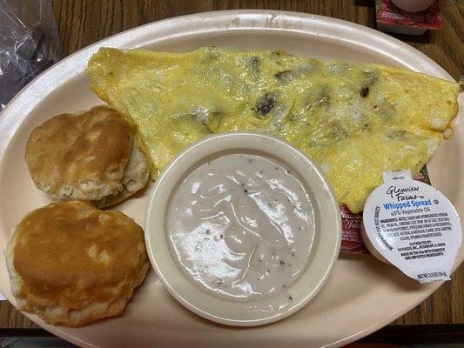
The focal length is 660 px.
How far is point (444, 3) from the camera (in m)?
0.487
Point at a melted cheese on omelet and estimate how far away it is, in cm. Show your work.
Position in the image: (282, 107)
Opposite edges: (91, 81), (444, 128)
Apparent size = sqrt((444 - 91)^2 + (128 - 81)^2) = 356 px
Actual size: about 22.5 cm
Depth = focal length * actual size / apparent size = 660 * 22.5 / 356 = 41.7 cm
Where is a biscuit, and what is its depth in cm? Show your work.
Position in the image: (75, 262)
Opposite edges: (9, 269), (146, 257)
Apparent size = sqrt((146 - 9)^2 + (269 - 257)^2) = 138 px
Actual size: about 7.7 cm
Depth = focal length * actual size / apparent size = 660 * 7.7 / 138 = 36.8 cm
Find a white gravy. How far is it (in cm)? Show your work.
Position in the image: (242, 227)
Opposite edges: (193, 171), (291, 298)
Apparent size = sqrt((291 - 193)^2 + (298 - 171)^2) = 160 px
Actual size: about 9.0 cm
Depth = focal length * actual size / apparent size = 660 * 9.0 / 160 = 37.1 cm
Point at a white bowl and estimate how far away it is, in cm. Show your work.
Position in the image: (317, 252)
Opposite edges: (144, 235), (339, 221)
Apparent size = sqrt((339 - 144)^2 + (235 - 221)^2) = 196 px
Actual size: about 10.9 cm
Depth = focal length * actual size / apparent size = 660 * 10.9 / 196 = 36.7 cm
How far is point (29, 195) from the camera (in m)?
0.418
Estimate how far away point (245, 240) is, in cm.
36.3
